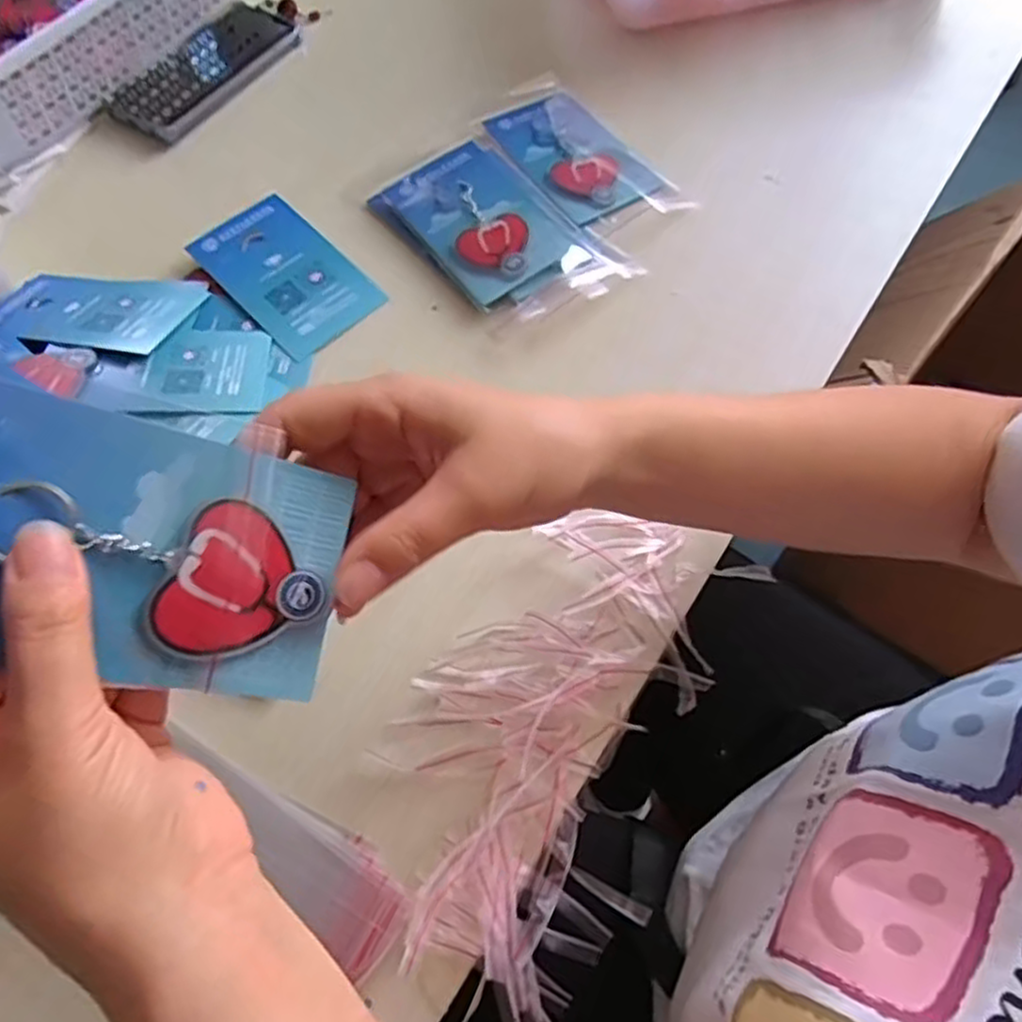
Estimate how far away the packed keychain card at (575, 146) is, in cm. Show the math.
Edge pixels: (523, 85), (670, 213)
Physical size ≈ 14.8 cm
Size in the image = √((670 − 523)² + (213 − 85)²) = 195 px
Focal length ≈ 730 px
Distance = focal length × physical size ÷ size in the image = 730 × 14.8 ÷ 195 = 55.4 cm
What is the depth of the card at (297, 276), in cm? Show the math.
Edge pixels: (230, 218), (345, 333)
Physical size ≈ 11.4 cm
Size in the image = √((345 − 230)² + (333 − 218)²) = 163 px
Distance = focal length × physical size ÷ size in the image = 730 × 11.4 ÷ 163 = 51.1 cm
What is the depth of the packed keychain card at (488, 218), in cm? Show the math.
Edge pixels: (367, 201), (644, 272)
Physical size ≈ 20.2 cm
Size in the image = √((644 − 367)² + (272 − 201)²) = 286 px
Distance = focal length × physical size ÷ size in the image = 730 × 20.2 ÷ 286 = 51.6 cm
